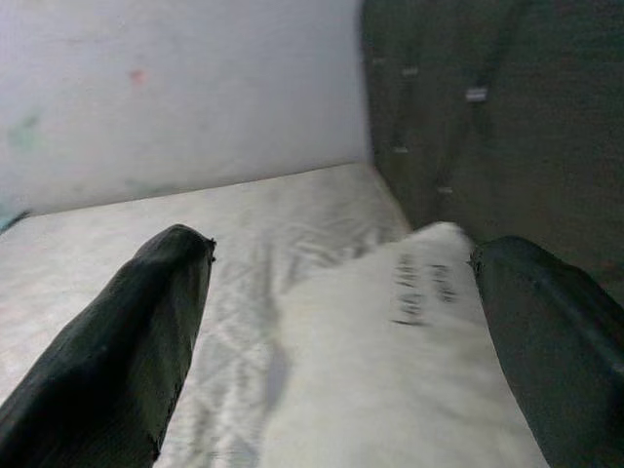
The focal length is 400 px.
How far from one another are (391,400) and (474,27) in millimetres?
390

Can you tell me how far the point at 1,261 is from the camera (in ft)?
3.56

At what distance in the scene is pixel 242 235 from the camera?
97.6cm

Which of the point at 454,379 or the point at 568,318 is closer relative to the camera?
the point at 568,318

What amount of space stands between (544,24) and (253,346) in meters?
0.56

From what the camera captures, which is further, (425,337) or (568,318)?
(425,337)

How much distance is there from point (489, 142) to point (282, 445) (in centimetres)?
37.1

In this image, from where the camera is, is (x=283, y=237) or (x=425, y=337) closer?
(x=425, y=337)

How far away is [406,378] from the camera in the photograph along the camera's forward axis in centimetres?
33.0

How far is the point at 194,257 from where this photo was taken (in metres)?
0.09

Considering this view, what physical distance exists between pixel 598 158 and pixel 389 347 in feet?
0.73

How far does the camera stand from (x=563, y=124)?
0.31m

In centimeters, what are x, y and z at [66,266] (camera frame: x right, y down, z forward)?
(-62.0, 8.9, 99.1)

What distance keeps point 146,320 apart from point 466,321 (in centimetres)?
36.7

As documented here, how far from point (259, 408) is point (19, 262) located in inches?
35.38

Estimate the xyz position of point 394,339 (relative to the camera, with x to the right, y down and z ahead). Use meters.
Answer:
(0.076, 0.101, 0.369)

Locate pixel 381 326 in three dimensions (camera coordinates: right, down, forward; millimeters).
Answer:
(67, 93, 389)

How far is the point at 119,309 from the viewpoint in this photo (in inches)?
2.52

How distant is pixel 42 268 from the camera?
1.00m

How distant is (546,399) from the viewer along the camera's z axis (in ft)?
0.25

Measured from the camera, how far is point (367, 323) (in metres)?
0.40

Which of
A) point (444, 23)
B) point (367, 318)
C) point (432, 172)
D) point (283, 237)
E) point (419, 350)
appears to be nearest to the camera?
point (419, 350)

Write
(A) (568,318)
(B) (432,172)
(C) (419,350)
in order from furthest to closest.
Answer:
(B) (432,172) > (C) (419,350) > (A) (568,318)
